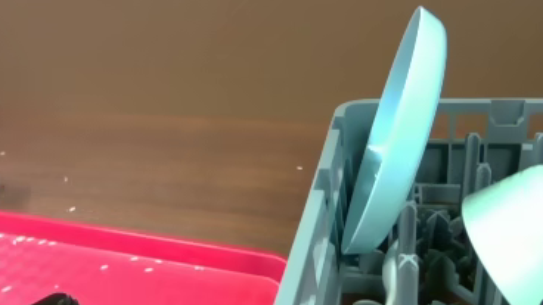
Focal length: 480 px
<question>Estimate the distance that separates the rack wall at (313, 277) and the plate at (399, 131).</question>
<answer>0.093 meters</answer>
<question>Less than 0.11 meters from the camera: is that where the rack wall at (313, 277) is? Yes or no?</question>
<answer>no</answer>
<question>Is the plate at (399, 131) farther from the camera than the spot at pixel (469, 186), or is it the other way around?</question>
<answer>the spot at pixel (469, 186)</answer>
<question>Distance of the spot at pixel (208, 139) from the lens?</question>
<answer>0.642 meters</answer>
